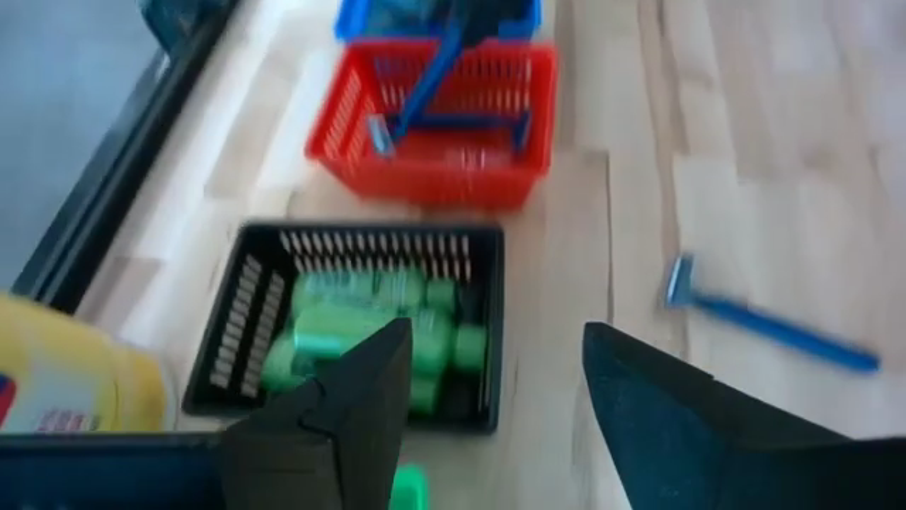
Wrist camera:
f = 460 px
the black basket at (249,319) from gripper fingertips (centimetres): 20.8
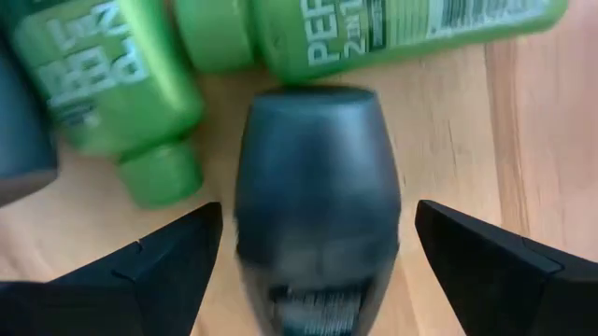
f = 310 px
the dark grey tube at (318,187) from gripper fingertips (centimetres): 3.7
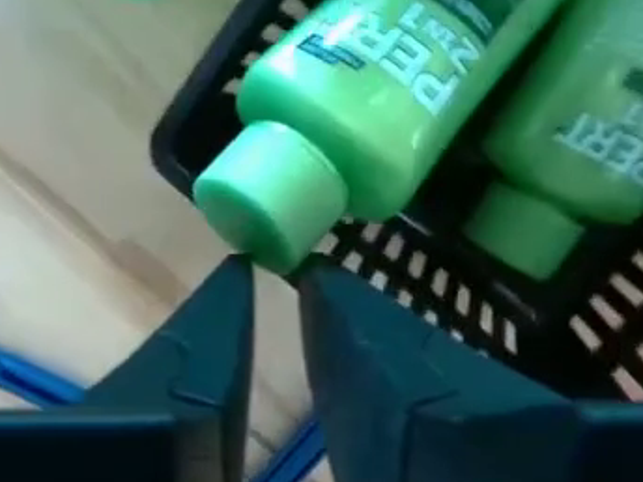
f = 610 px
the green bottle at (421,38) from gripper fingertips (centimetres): 5.2
